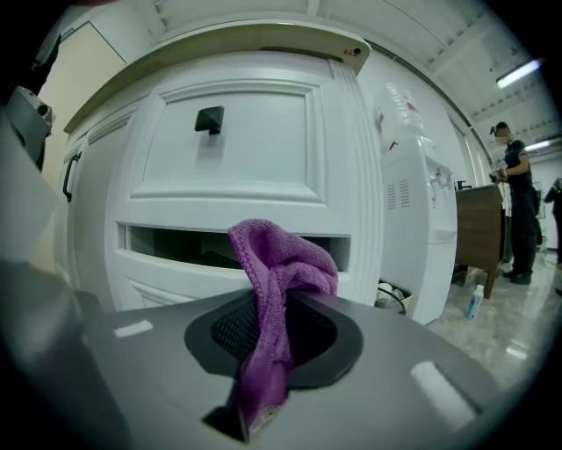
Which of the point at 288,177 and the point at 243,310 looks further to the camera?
the point at 288,177

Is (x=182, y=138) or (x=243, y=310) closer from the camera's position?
(x=243, y=310)

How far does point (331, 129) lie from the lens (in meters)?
0.118

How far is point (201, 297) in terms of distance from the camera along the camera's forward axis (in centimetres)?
10.9

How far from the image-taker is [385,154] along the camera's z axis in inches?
21.20

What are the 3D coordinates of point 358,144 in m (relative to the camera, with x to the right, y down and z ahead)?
(0.087, -0.087, 0.122)

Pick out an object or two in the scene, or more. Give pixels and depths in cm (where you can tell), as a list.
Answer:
- small bottle [475,301]
- cloth [283,264]: 10.0 cm
- white appliance [413,220]

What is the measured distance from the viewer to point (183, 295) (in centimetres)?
10.7

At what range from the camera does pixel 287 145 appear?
0.121 meters

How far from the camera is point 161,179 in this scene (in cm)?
11.4

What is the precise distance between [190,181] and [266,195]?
0.081m

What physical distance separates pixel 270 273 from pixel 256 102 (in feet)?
0.579

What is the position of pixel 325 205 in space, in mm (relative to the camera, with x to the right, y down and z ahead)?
(41, -16, 118)

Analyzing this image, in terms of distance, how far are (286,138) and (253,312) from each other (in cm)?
15.8

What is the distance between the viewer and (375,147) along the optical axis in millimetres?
129

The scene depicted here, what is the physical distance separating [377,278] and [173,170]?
0.856 ft

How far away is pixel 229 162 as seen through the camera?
0.120 m

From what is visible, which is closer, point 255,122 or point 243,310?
point 243,310
